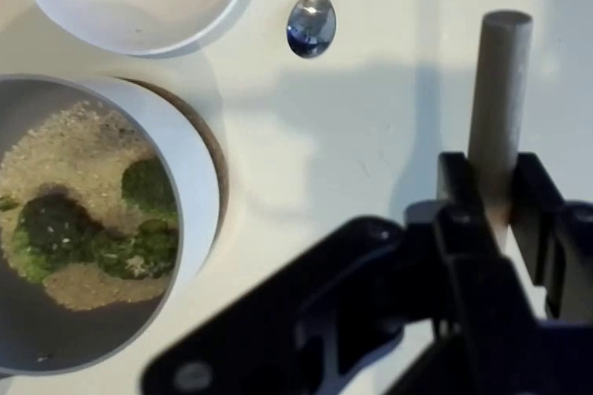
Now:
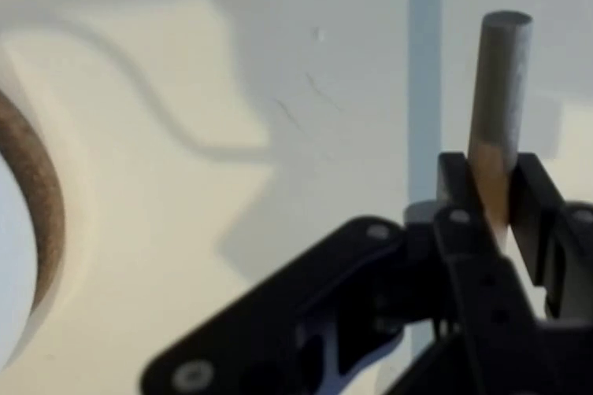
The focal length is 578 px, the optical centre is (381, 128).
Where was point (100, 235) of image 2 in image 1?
[241, 223]
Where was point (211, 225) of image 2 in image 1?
[305, 227]
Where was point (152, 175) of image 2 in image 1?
[279, 191]
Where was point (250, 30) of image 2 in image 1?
[350, 118]
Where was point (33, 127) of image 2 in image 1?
[222, 154]
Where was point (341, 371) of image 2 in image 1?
on the gripper
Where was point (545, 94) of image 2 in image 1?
hidden
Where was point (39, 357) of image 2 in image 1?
[183, 297]
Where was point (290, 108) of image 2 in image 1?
[363, 164]
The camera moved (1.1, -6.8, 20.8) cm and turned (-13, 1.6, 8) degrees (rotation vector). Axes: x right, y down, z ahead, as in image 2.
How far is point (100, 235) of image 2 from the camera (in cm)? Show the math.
In image 1: (241, 223)
Lens distortion: small
With the camera's turn undone = (241, 223) rotated by (13, -1.6, -8) degrees = (231, 111)
Disparity in x = 231 - 100 = 131 px
Pixels from centre = 231 - 381 = -150 px
Depth = (focal length · move right - pixels from centre · move ahead) / disparity = (578 · 1.1 - (-150) · 20.8) / 131 = (635.8 - (-3120)) / 131 = 3755.8 / 131 = 28.7 cm
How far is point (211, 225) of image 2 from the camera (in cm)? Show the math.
In image 1: (305, 227)
Lens distortion: small
With the camera's turn undone = (305, 227) rotated by (13, -1.6, -8) degrees = (295, 106)
Disparity in y = 106 - 225 = -119 px
Pixels from centre = 106 - 128 = -22 px
Depth = (focal length · move down - pixels from centre · move ahead) / disparity = (578 · (-6.8) - (-22) · 20.8) / (-119) = (-3930.4 - (-457.6)) / (-119) = -3472.8 / (-119) = 29.2 cm
